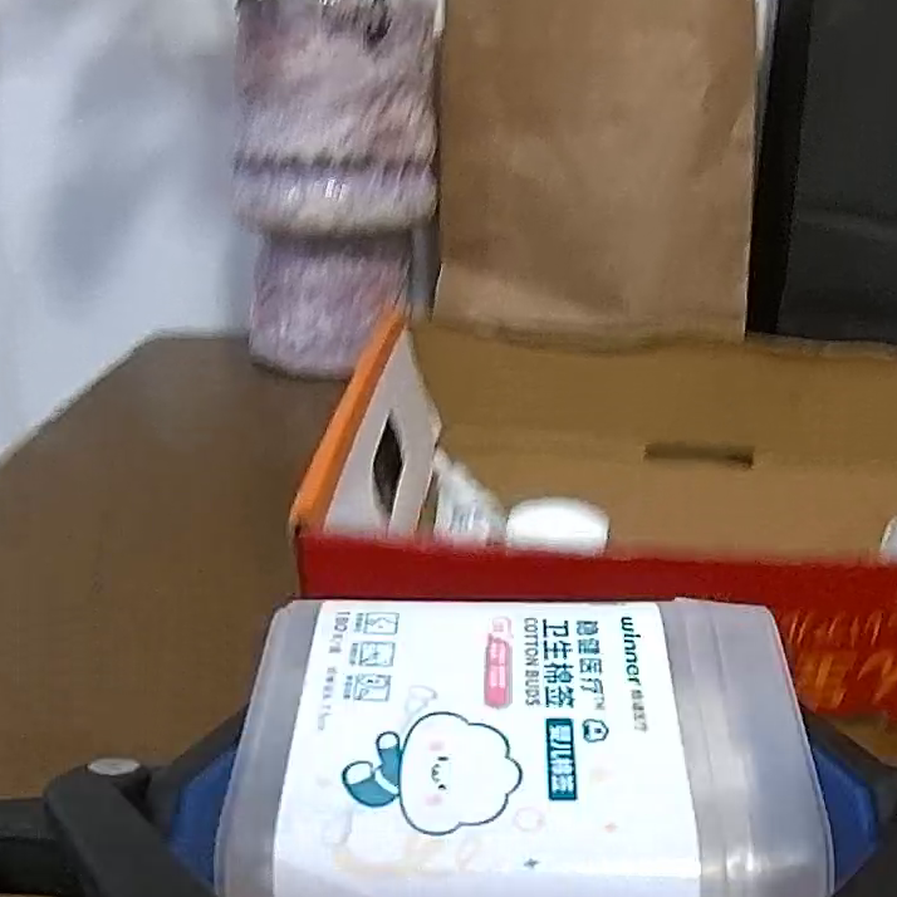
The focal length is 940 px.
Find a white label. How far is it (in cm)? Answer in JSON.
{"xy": [488, 802], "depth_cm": 9.4}
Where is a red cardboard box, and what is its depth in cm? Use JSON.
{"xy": [746, 472], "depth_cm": 48.4}
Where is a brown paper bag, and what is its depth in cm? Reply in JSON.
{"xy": [599, 98], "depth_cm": 55.7}
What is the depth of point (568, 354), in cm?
47.3
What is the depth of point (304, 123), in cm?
50.5
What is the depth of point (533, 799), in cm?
9.4
